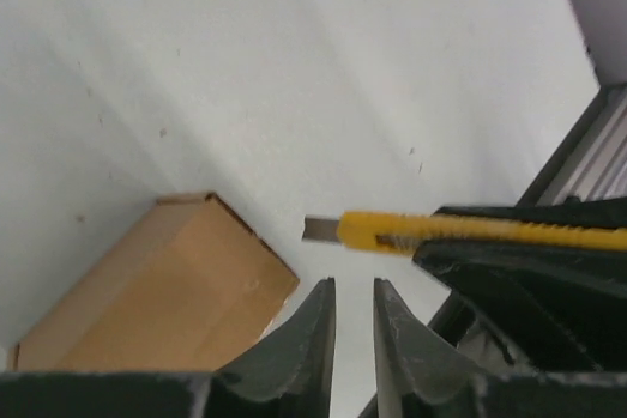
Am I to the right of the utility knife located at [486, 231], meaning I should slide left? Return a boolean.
False

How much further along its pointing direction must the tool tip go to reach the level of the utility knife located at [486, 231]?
For the fingertips to be even with the utility knife located at [486, 231], the arm must advance 2.6 cm.

